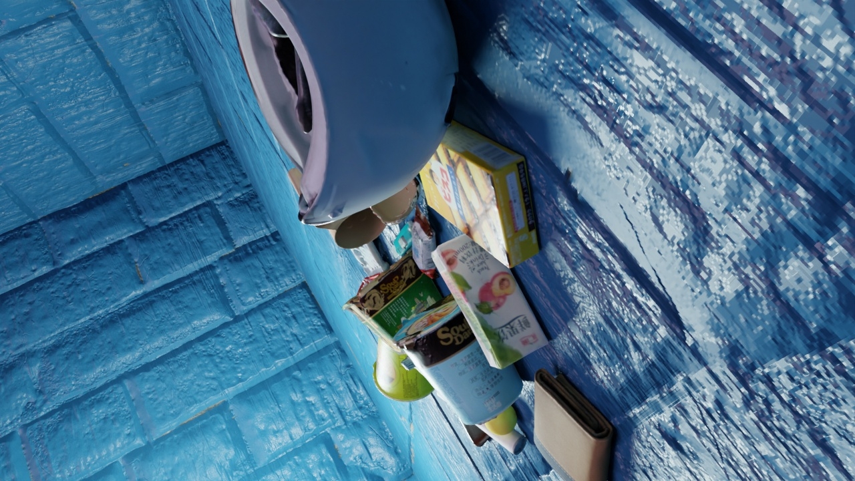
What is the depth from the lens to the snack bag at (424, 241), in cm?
71.6
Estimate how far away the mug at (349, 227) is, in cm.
86.2
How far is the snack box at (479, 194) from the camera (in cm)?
50.2
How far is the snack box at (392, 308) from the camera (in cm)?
82.8
